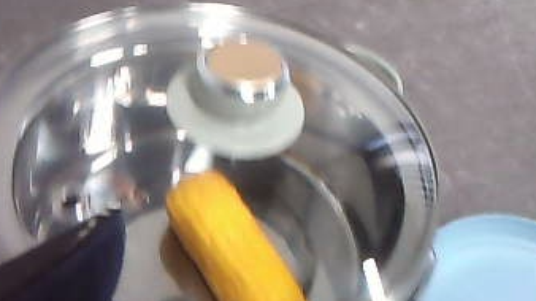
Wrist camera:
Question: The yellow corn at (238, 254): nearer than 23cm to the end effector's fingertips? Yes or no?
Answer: No

